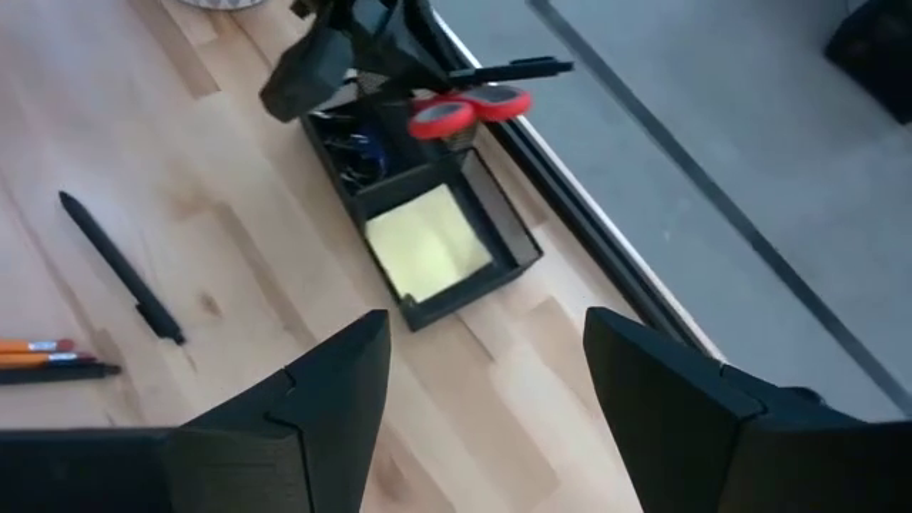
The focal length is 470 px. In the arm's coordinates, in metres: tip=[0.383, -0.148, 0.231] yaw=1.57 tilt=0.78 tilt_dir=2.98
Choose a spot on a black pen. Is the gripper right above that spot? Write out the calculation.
Black pen: at (150, 308)
Where the gripper would land: (416, 415)
Gap right in the picture ≈ -0.187 m
Gap up in the picture ≈ 0.064 m
Picture right, in the arm's axes = (cos(yaw), sin(yaw)) = (cos(1.57), sin(1.57)) = (0.001, 1.000)
Picture up, in the arm's axes = (-sin(yaw), cos(yaw)) = (-1.000, 0.001)
Move = gap right × picture right + gap up × picture up = -0.187 × (0.001, 1.000) + 0.064 × (-1.000, 0.001) = (-0.064, -0.187) m
New position = tip + move = (0.383, -0.148) + (-0.064, -0.187) = (0.319, -0.335) m
Distance to move = √((-0.064)² + (-0.187)²) = 0.198 m
Lined up (within 0.02 m)? 0.198 ≥ 0.02, so no
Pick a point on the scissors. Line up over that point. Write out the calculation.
Scissors: at (489, 101)
Where the gripper would land: (416, 415)
Gap right in the picture ≈ 0.026 m
Gap up in the picture ≈ 0.170 m
Picture right, in the arm's axes = (cos(yaw), sin(yaw)) = (cos(1.57), sin(1.57)) = (0.001, 1.000)
Picture up, in the arm's axes = (-sin(yaw), cos(yaw)) = (-1.000, 0.001)
Move = gap right × picture right + gap up × picture up = 0.026 × (0.001, 1.000) + 0.170 × (-1.000, 0.001) = (-0.170, 0.026) m
New position = tip + move = (0.383, -0.148) + (-0.170, 0.026) = (0.213, -0.122) m
Distance to move = √((-0.170)² + 0.026²) = 0.172 m
Already lined up (within 0.02 m)? 0.172 ≥ 0.02, so no
